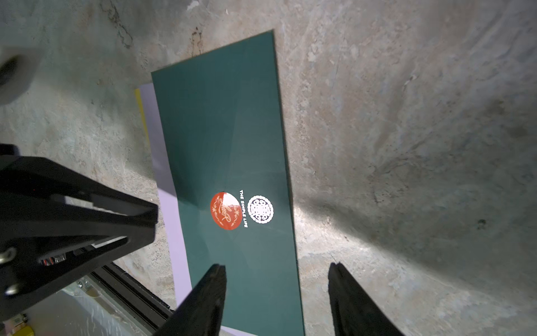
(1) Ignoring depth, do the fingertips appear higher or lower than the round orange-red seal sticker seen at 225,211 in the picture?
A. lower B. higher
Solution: A.
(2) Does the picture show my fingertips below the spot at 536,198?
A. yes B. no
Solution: A.
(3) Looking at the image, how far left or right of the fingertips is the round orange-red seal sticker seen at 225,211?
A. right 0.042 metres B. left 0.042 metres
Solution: B.
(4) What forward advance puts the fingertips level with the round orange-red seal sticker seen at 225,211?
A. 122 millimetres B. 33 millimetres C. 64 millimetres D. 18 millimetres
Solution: C.
